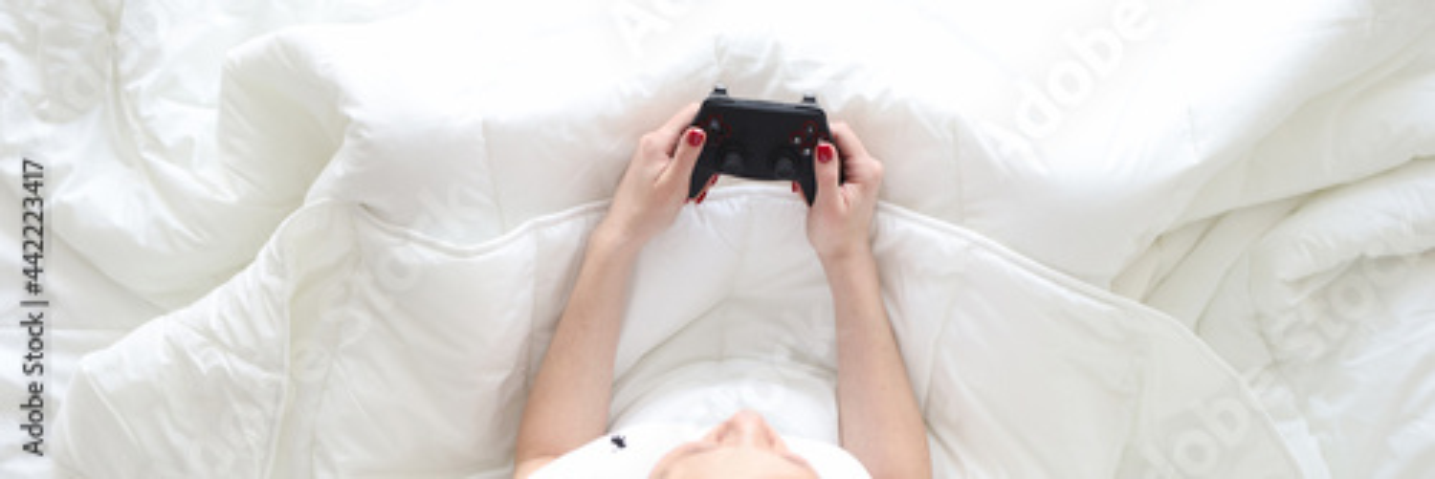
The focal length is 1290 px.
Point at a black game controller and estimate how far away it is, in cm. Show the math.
Position in the image: (759, 141)
Endpoints: (693, 124), (830, 139)
Apparent span = sqrt((830 - 693)^2 + (139 - 124)^2) = 138 px
Actual span: about 15.0 cm
Distance = focal length * actual span / apparent span = 1290 * 15.0 / 138 = 140.2 cm
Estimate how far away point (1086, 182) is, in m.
1.41
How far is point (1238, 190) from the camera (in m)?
1.48
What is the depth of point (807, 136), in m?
1.39
